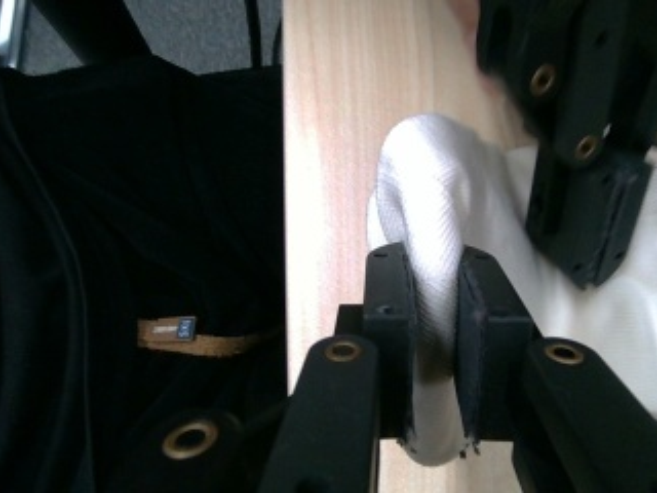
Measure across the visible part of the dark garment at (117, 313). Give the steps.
Real size ≈ 23.4 cm
Edge pixels: (117, 64), (117, 461)
Size in the image = 461 − 64 = 397 px
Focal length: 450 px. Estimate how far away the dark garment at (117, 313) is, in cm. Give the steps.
Depth = focal length × real size / size in the image = 450 × 23.4 / 397 = 26.5 cm
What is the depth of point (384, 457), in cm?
13.6
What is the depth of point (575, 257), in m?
0.122
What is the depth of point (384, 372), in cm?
7.5
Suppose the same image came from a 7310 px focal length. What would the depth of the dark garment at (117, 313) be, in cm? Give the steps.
Depth = focal length × real size / size in the image = 7310 × 23.4 / 397 = 430.9 cm
